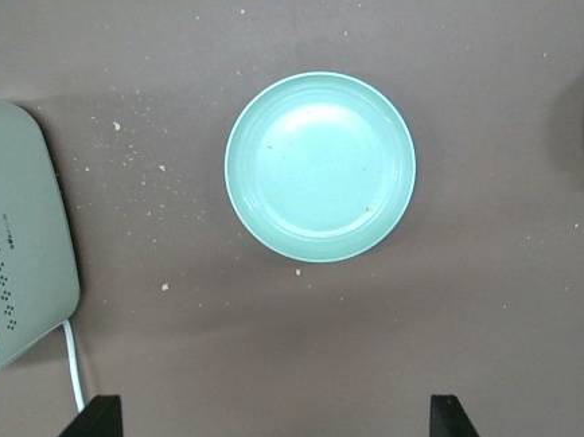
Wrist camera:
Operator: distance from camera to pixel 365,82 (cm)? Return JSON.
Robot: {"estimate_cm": 54.6}
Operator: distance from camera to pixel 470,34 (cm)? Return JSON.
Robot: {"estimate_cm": 52.8}
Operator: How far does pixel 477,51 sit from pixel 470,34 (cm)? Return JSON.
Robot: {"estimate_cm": 1.9}
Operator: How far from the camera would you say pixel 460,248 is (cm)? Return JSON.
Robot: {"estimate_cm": 56.9}
